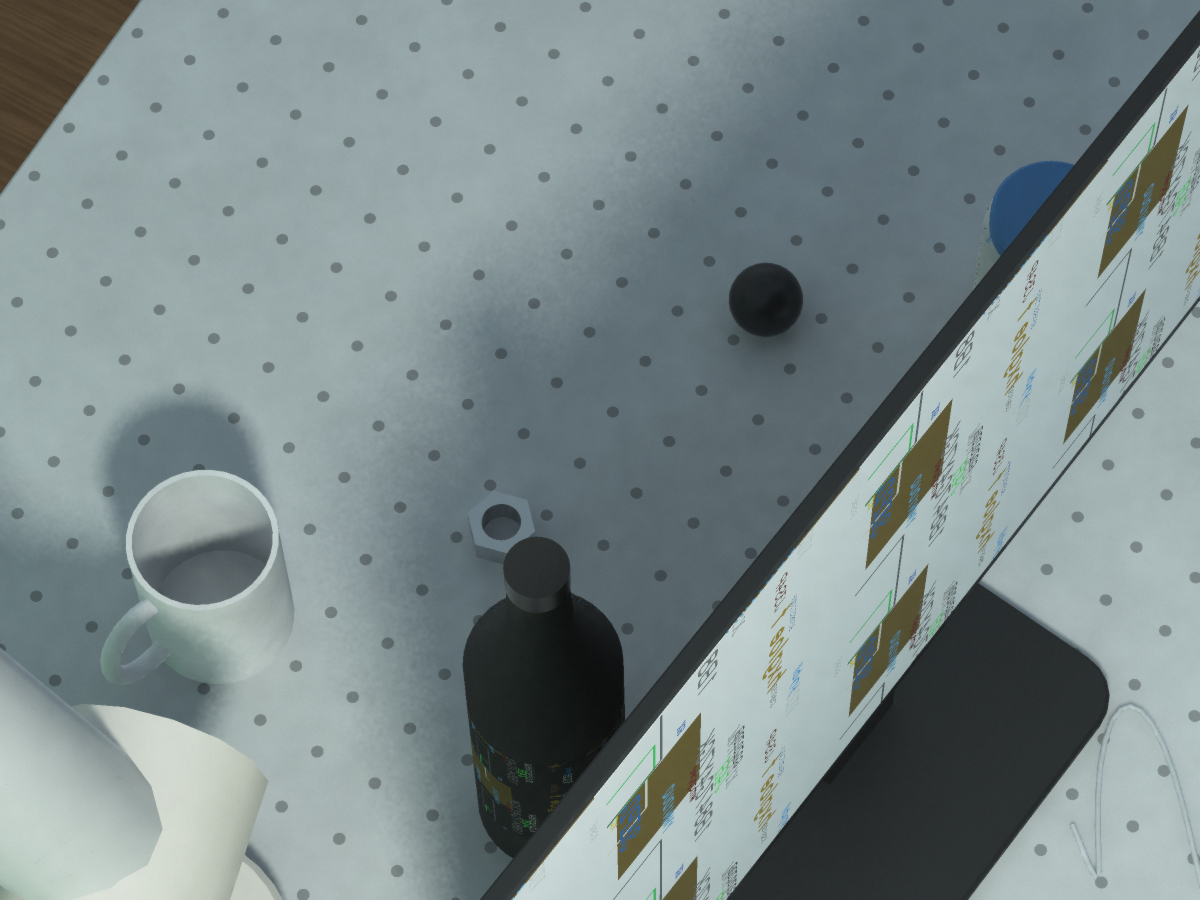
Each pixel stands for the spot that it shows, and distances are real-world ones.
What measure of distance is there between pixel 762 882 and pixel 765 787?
178 millimetres

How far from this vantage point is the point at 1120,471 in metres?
2.24

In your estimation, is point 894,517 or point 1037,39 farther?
point 1037,39

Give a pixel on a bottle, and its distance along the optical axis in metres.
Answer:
[538,692], 1.961 metres

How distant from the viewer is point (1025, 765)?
7.086ft

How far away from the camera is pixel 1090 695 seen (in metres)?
2.17

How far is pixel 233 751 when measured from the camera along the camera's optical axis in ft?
6.42

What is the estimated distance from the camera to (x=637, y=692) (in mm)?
2190

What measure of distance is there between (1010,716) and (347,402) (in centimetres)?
39.2

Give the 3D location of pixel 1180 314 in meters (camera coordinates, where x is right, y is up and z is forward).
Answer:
(0.296, 0.069, 2.163)

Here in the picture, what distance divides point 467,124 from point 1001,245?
331 mm

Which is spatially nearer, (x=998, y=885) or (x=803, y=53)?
(x=998, y=885)

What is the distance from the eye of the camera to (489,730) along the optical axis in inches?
78.74

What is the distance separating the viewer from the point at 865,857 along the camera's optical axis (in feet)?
7.02

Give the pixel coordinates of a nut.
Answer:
(493, 511)

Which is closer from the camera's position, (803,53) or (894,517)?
(894,517)

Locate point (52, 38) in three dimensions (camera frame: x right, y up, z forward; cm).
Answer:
(-44.6, 33.5, 344.8)

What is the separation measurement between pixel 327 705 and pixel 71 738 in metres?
0.33

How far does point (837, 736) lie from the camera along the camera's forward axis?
2.04 meters
